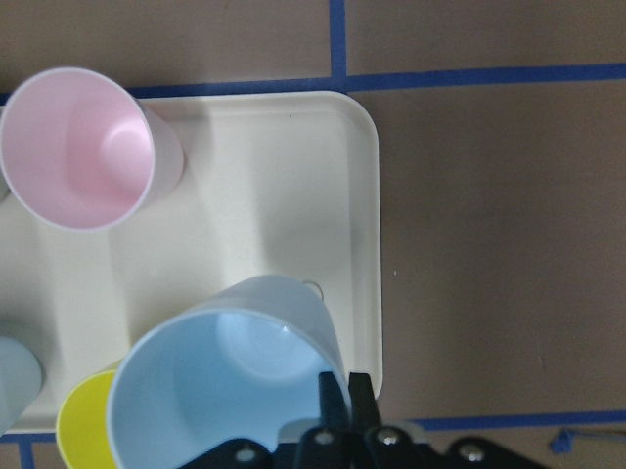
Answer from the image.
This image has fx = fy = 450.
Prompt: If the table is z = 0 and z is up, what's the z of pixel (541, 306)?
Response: ~0.0 cm

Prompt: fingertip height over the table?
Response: ~15.6 cm

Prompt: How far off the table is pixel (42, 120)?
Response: ~6.0 cm

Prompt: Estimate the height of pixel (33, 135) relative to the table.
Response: ~6.5 cm

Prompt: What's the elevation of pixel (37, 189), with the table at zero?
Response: ~7.2 cm

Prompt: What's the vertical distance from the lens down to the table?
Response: ~30.7 cm

